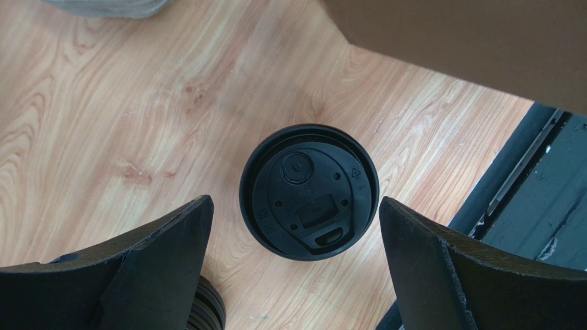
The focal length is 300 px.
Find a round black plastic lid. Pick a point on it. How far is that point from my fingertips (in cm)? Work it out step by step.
Where the fingertips would meet: pixel (296, 205), depth ≈ 14.9 cm
Round black plastic lid: pixel (308, 180), depth ≈ 17.2 cm
Forward = object depth - fingertip depth = 17.2 - 14.9 = 2.3 cm
Right of the fingertips ≈ 0.7 cm
Down from the fingertips ≈ -1.2 cm
Straight-line distance = √(forward² + right² + down²) = √(2.3² + 0.7² + (-1.2)²) = 2.7 cm
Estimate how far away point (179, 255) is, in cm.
10.7
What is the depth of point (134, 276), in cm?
7.9
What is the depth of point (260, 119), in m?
0.269
